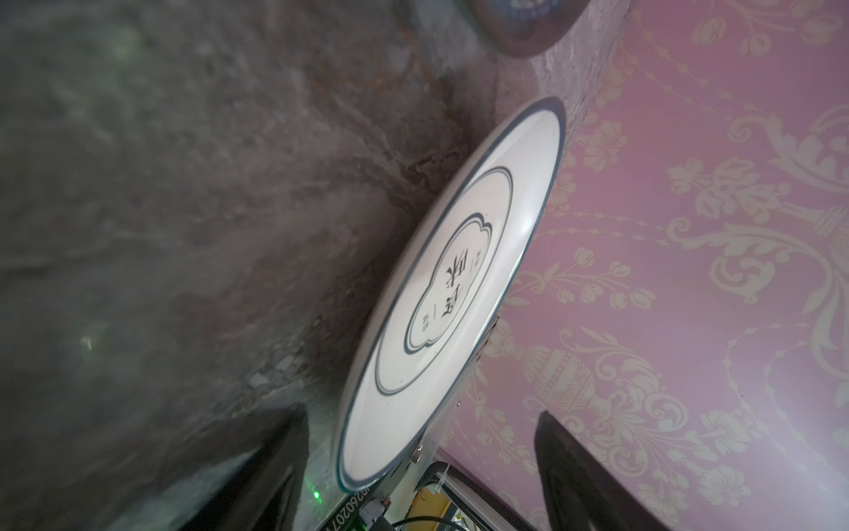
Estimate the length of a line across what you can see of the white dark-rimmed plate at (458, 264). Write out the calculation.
Real span ≈ 14.3 cm
Opposite edges: (339, 483), (549, 97)
Span in the image = √((549 − 339)² + (483 − 97)²) = 439 px
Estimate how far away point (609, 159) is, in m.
0.345
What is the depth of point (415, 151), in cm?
8.5
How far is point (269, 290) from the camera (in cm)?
6.4
